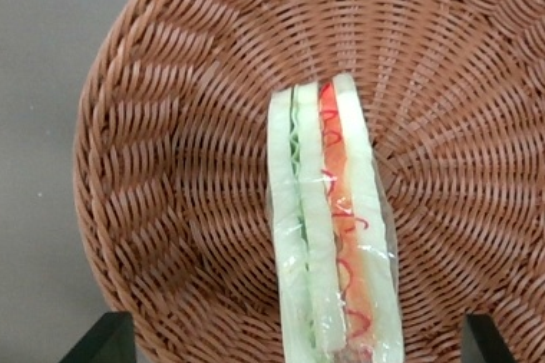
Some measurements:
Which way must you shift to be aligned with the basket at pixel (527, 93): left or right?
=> right
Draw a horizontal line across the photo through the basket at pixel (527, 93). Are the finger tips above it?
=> no
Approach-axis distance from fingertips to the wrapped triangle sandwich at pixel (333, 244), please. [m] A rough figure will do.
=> 0.08 m
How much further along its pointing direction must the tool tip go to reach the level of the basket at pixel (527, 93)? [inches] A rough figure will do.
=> 6 in
